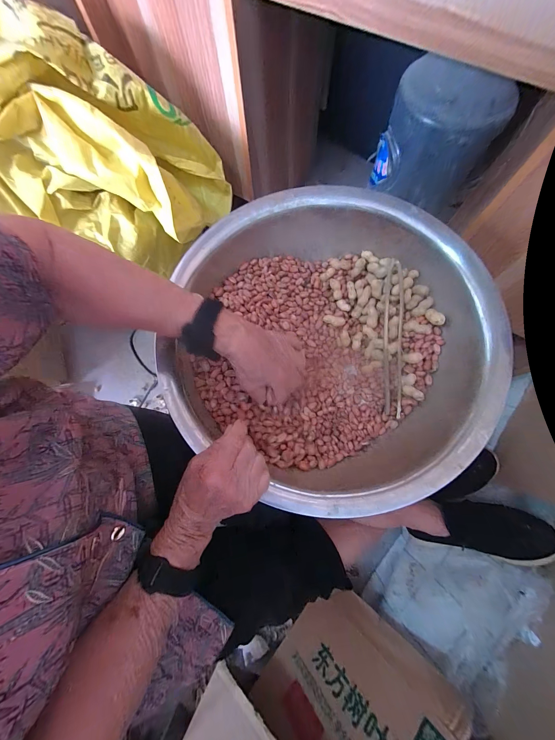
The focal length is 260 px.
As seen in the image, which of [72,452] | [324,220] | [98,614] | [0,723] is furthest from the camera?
[324,220]

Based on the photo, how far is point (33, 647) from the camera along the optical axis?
0.519 feet

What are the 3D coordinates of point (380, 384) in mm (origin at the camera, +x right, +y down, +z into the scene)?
(176, 25, 447)

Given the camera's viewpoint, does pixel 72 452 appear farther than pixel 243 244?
No

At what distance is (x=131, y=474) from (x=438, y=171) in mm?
837

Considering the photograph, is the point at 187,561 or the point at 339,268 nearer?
the point at 187,561

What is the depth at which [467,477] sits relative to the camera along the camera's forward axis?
1.727 ft

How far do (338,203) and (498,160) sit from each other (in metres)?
0.54

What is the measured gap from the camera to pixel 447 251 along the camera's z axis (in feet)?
1.19

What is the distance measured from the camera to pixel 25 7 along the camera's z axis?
1.334 ft

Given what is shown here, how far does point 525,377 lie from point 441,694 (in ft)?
1.88

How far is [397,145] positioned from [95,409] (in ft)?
2.67

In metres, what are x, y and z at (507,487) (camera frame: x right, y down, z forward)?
(0.441, 0.224, 0.500)

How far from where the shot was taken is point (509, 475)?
0.51 metres

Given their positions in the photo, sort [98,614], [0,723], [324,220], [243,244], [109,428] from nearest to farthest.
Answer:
1. [0,723]
2. [98,614]
3. [109,428]
4. [324,220]
5. [243,244]

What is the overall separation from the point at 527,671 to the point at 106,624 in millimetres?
572

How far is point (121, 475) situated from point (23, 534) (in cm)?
11.0

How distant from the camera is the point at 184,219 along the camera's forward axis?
56.9 centimetres

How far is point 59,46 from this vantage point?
41.3 centimetres

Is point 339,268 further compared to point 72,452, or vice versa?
point 339,268

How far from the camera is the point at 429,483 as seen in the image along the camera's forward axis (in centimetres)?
29.3

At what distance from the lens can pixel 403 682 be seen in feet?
1.27

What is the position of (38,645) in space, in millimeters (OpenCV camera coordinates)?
(-146, 169, 160)
